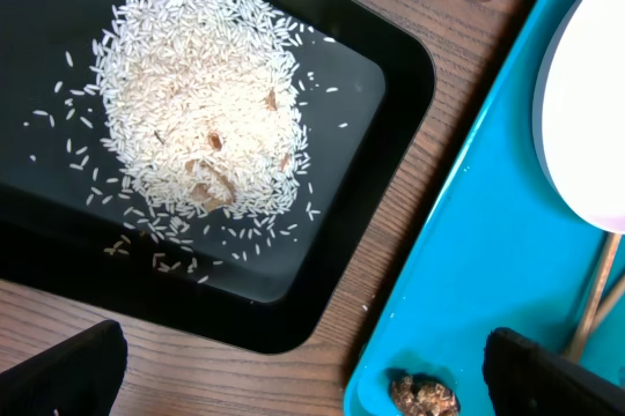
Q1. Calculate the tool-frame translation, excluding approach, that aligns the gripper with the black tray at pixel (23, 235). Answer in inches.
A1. 6.1 to the left, 1.2 down

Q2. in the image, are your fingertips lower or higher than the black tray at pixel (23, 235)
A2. lower

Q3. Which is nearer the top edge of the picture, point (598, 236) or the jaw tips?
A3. point (598, 236)

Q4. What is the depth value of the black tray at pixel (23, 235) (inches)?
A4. 8.1

